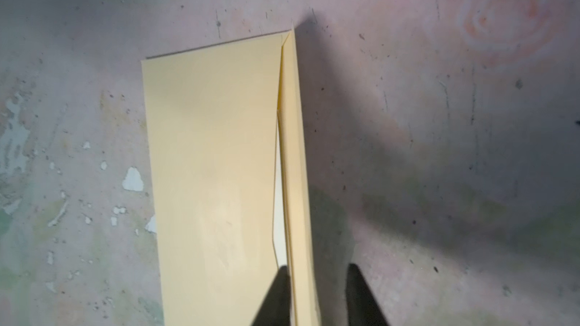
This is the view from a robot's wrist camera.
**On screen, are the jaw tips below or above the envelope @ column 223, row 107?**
In the picture, the jaw tips are below the envelope @ column 223, row 107.

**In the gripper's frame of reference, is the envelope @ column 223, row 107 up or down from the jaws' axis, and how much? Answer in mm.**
Shift 36 millimetres up.

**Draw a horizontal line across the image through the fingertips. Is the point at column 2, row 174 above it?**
Yes.

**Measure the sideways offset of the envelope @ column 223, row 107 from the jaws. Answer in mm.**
I'd say 54 millimetres left.

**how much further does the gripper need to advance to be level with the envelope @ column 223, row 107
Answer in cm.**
Roughly 8 centimetres ahead of the tips.

